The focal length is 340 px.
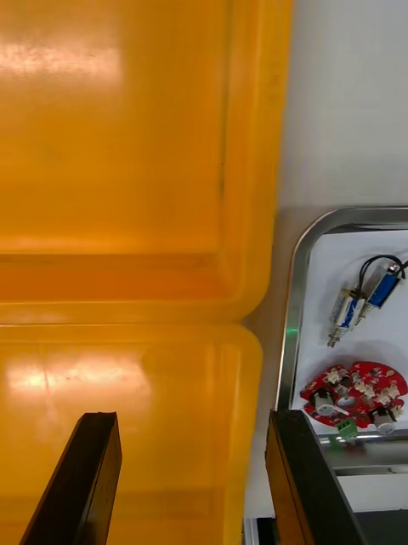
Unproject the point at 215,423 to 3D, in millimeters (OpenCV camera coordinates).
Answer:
(18, 148, 309)

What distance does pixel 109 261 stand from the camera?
242 millimetres

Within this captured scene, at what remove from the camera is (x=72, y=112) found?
8.42 inches

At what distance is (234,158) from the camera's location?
21.1 cm

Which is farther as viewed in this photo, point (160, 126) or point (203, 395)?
point (203, 395)

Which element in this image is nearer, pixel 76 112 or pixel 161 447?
pixel 76 112

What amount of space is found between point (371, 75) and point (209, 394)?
277mm

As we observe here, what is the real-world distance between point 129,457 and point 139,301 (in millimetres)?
220

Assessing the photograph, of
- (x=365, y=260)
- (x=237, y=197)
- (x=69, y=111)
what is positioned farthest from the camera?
(x=365, y=260)

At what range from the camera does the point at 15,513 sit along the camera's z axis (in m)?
0.345

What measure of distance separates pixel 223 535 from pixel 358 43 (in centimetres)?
38.4

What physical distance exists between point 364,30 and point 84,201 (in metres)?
0.212

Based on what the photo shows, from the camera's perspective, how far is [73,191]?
0.231 metres

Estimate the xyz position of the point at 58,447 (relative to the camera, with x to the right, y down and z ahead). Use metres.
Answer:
(-0.132, 0.176, 0.317)

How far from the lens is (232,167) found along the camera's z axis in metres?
0.212

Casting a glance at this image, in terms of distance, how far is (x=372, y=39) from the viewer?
0.685 ft

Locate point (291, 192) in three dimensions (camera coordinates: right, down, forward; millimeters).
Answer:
(69, -52, 241)

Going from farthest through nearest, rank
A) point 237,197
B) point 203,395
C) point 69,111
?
point 203,395, point 69,111, point 237,197

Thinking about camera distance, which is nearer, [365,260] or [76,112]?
[76,112]

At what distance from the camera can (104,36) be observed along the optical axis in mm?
199

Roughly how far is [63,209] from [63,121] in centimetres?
5.8

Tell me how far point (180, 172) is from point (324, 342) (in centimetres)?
18.8

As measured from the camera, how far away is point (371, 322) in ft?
0.929
